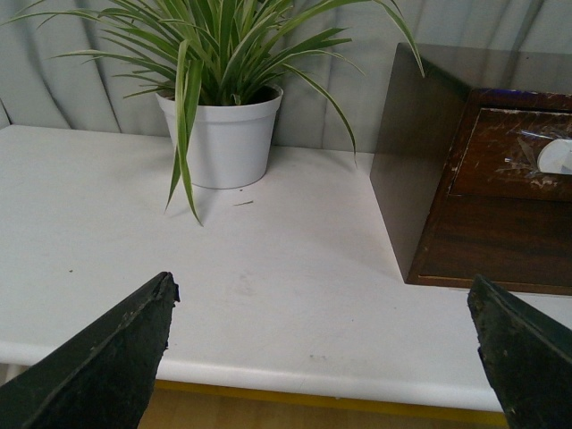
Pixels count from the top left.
Depth-wise, along the approach, the potted plant at (224, 125) lies in front of the fingers by forty centimetres.
Compared with the fingertips, the potted plant at (224, 125) sits off to the side by nine centimetres to the left.
